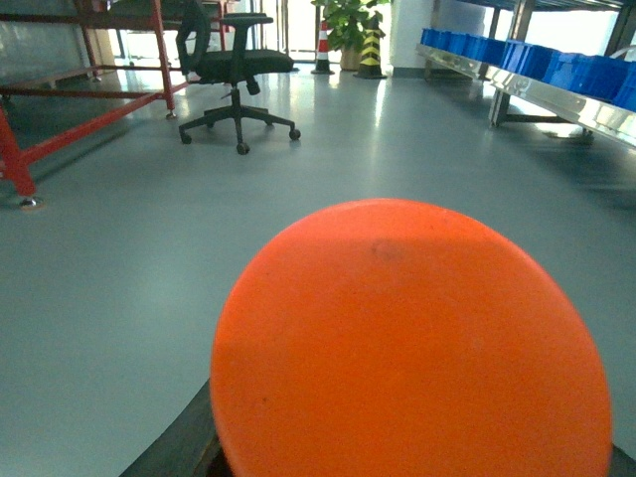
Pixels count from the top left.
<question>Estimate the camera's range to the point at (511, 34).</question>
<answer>2.371 m</answer>
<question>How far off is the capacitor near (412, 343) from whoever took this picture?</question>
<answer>0.068 m</answer>
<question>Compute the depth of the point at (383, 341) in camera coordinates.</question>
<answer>0.068 m</answer>
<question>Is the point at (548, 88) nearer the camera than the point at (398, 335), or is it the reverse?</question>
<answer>The point at (398, 335)</answer>
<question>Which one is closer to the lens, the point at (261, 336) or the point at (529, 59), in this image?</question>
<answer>The point at (261, 336)</answer>
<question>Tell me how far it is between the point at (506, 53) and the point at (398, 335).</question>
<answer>2.616 m</answer>
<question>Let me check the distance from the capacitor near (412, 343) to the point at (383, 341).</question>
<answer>0.005 m</answer>
